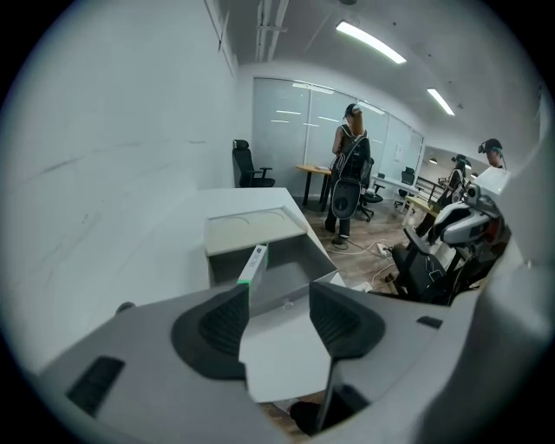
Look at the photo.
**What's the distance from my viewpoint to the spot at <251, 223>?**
Roughly 33.4cm.

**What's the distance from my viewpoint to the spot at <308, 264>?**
Roughly 30.5cm.

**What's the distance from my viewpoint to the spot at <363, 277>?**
Roughly 102.4cm.

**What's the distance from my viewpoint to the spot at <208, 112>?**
Roughly 72.7cm.

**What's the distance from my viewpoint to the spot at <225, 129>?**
Roughly 118.2cm.

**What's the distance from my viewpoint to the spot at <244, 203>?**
Roughly 59.5cm.

